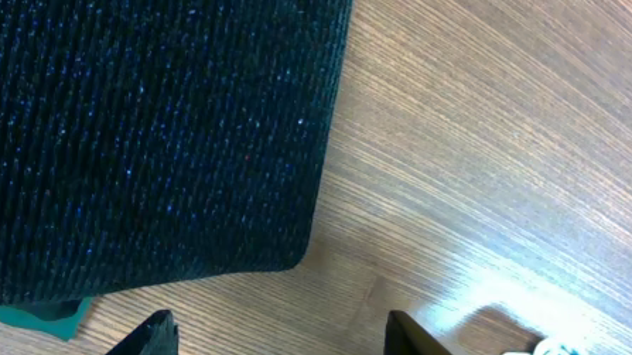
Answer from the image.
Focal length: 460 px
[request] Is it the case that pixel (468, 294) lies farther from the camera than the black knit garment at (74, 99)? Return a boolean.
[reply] True
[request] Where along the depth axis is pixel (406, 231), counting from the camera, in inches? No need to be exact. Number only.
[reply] 12
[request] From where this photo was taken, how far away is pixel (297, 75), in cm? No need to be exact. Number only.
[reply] 13
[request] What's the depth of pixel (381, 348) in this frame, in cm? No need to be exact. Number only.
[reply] 30
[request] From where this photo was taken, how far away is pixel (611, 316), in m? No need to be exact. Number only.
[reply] 0.37
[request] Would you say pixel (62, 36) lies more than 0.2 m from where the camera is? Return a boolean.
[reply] False
